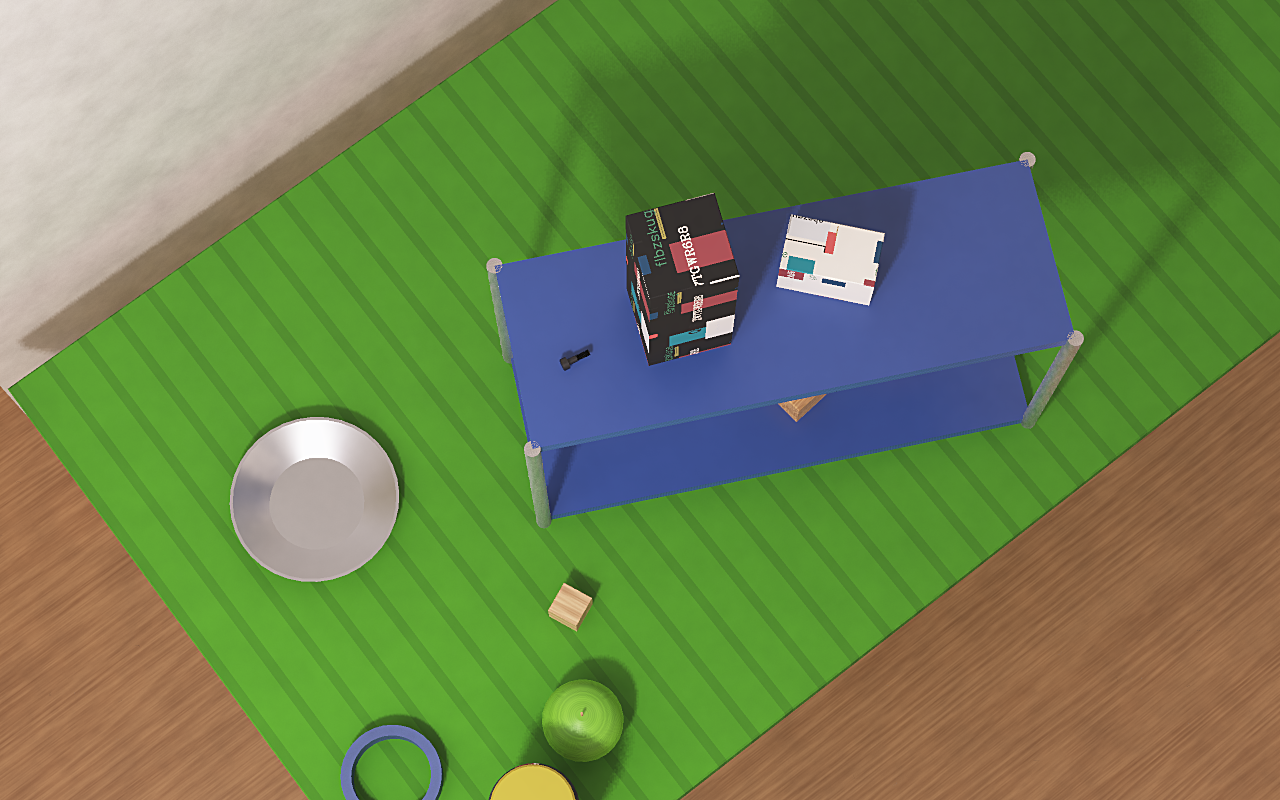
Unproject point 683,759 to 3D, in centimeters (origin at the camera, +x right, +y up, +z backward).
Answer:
(4.2, -34.6, -243.1)

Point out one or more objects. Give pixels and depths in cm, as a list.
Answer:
- block (570, 607): 243.9 cm
- box (830, 259): 220.8 cm

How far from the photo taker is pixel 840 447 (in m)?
2.497

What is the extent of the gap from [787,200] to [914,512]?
0.349 meters

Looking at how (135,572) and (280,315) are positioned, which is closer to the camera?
(280,315)

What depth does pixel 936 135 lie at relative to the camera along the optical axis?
2.602 meters

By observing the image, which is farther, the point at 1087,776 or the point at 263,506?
the point at 1087,776

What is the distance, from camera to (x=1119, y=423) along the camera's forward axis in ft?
8.269

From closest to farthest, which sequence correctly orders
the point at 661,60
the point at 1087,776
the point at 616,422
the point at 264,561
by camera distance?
the point at 616,422 → the point at 264,561 → the point at 661,60 → the point at 1087,776

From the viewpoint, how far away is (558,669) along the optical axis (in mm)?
2454

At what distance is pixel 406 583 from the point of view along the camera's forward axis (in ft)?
8.125

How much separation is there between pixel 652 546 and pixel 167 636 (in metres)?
1.143

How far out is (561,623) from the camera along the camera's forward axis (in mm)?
2466

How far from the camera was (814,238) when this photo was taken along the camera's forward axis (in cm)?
221.3

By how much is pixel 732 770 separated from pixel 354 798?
105.0cm

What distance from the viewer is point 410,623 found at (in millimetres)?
2466

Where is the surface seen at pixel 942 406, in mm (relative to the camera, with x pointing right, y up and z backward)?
(300, -6, -2508)

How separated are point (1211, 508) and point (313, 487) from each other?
4.809 ft
